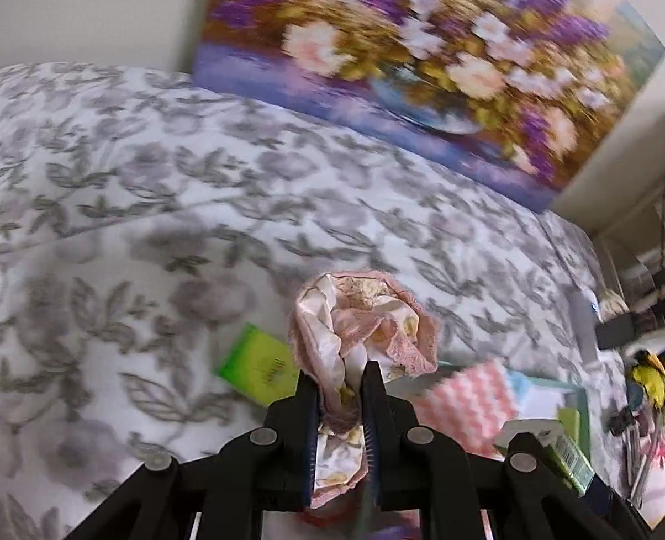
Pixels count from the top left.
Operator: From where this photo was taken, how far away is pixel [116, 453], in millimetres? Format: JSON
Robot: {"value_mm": 179}
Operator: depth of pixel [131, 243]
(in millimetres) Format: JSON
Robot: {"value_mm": 255}
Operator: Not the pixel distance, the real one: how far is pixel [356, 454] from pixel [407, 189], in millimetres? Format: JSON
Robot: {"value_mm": 346}
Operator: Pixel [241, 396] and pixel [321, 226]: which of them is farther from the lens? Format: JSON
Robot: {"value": "pixel [321, 226]"}
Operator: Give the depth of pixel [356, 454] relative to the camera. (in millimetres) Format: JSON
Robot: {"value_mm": 116}
